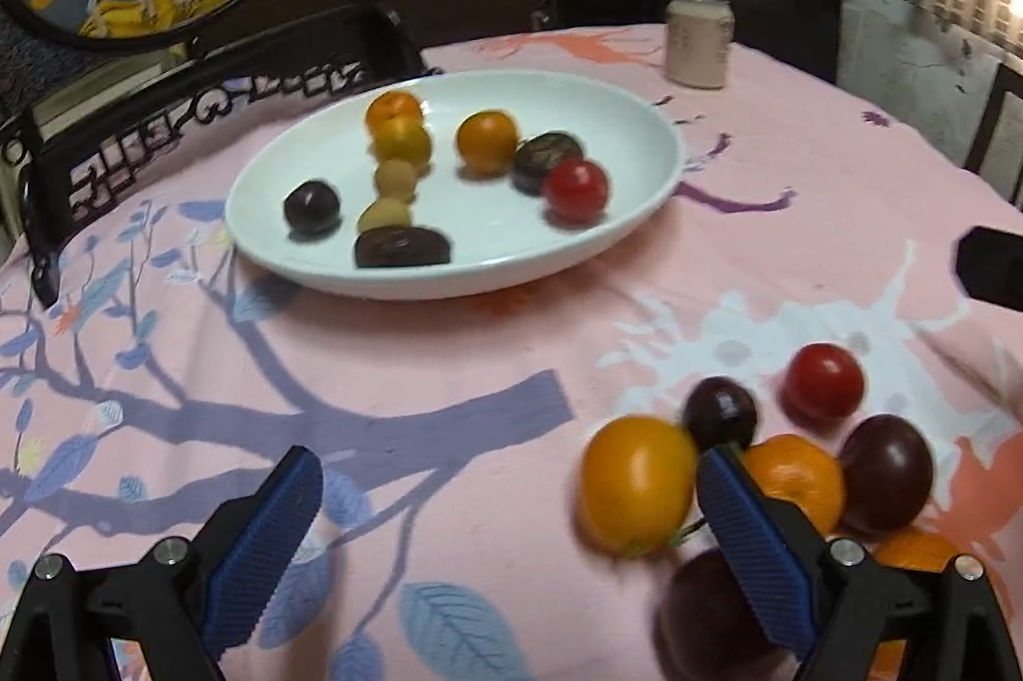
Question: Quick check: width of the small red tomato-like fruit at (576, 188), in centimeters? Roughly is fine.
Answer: ~3 centimeters.

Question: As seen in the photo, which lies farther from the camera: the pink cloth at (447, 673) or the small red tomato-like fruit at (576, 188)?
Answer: The small red tomato-like fruit.

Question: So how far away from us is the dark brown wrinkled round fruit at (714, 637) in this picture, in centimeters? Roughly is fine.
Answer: ~9 centimeters.

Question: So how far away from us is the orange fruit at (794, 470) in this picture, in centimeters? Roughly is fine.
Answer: ~12 centimeters.

